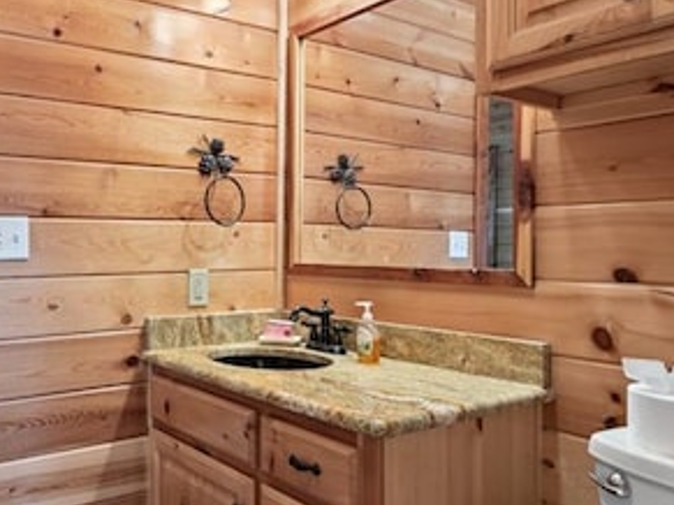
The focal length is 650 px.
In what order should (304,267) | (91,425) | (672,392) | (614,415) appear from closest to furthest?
(672,392) → (614,415) → (91,425) → (304,267)

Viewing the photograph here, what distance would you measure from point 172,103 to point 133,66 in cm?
17

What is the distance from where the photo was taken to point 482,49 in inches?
54.2

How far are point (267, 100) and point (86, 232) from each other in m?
0.82

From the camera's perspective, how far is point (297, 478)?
139 centimetres

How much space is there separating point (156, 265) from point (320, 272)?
552 mm

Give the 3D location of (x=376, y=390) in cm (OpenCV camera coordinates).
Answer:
(7, 30, 148)

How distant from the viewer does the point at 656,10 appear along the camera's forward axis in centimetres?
114

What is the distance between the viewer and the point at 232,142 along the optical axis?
219cm

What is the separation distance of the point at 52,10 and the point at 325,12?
2.88 feet

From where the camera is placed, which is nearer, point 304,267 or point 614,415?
point 614,415

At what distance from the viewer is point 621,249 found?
59.9 inches

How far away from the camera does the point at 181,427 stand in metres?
1.73

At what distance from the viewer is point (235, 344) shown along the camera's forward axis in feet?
6.99

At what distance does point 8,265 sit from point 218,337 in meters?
0.73

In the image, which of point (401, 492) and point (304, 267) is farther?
point (304, 267)

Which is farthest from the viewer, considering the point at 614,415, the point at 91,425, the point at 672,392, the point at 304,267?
the point at 304,267

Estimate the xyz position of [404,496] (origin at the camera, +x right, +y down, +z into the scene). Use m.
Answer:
(0.11, 0.46, 1.28)

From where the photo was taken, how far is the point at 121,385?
6.28ft

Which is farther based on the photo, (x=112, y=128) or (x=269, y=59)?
(x=269, y=59)

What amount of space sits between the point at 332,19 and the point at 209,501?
1512 mm

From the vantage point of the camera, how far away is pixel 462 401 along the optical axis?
1.41 meters

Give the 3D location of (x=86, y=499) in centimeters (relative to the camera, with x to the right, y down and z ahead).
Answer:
(-75, 74, 183)
